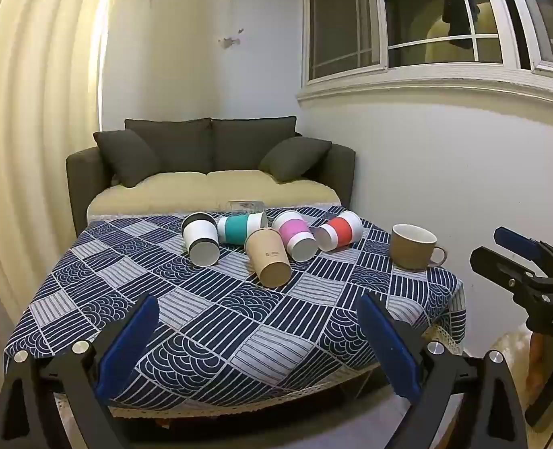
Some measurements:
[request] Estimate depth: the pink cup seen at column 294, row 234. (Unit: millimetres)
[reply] 459 millimetres
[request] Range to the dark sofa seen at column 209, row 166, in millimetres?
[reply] 1435 millimetres
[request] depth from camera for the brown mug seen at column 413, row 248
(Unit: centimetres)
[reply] 42.3 centimetres
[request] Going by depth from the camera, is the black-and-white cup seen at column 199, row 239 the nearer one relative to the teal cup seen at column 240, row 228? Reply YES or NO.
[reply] YES
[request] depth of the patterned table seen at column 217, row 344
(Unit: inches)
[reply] 10.3 inches
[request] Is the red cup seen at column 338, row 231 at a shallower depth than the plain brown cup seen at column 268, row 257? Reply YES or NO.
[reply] NO
